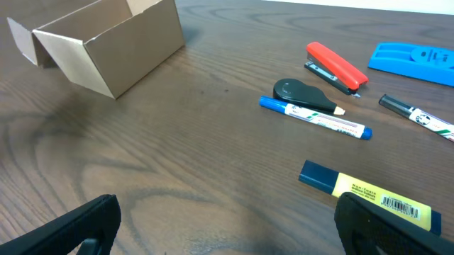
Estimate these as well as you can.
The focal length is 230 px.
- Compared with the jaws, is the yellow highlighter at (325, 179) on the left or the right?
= right
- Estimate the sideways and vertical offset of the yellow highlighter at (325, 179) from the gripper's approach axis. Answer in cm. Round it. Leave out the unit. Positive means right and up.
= [10, -7]
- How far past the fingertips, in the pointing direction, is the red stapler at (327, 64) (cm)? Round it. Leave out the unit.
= 26
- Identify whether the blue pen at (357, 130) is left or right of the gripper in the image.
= right
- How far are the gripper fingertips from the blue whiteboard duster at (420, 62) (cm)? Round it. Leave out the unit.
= 36
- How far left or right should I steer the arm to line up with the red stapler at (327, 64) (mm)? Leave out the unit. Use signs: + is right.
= 144
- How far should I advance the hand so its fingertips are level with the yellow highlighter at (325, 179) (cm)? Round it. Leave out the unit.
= 11
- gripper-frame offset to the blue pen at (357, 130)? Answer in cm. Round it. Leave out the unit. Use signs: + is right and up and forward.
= [15, -4, 17]
